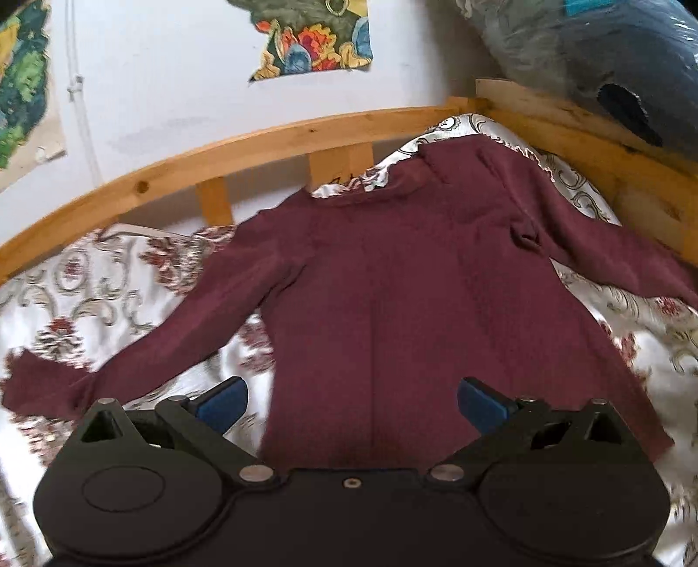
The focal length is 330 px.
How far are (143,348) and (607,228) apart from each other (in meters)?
0.632

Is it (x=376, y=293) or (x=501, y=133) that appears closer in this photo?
(x=376, y=293)

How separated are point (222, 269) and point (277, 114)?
1.018 feet

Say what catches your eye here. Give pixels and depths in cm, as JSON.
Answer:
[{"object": "floral bedspread", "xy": [87, 287], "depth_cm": 34.7}, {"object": "wooden bed rail", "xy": [217, 161], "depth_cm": 44.2}]

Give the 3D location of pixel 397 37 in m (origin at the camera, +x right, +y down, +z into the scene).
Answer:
(0.089, -0.526, 0.489)

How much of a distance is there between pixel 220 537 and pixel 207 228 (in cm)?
50.5

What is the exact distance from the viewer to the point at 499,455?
0.064 m

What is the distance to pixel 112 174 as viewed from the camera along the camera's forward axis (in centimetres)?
41.9

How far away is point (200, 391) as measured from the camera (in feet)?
1.004

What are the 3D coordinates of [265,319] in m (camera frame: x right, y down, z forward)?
(-0.097, 0.022, 0.355)

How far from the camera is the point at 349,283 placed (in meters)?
0.370

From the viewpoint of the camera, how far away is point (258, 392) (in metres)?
0.301

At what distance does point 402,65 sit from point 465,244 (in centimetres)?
43.2

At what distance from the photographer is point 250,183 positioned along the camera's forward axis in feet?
1.668

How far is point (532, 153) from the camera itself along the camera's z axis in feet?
1.431

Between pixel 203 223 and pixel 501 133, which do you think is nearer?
pixel 501 133

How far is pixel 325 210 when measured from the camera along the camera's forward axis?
1.460 feet
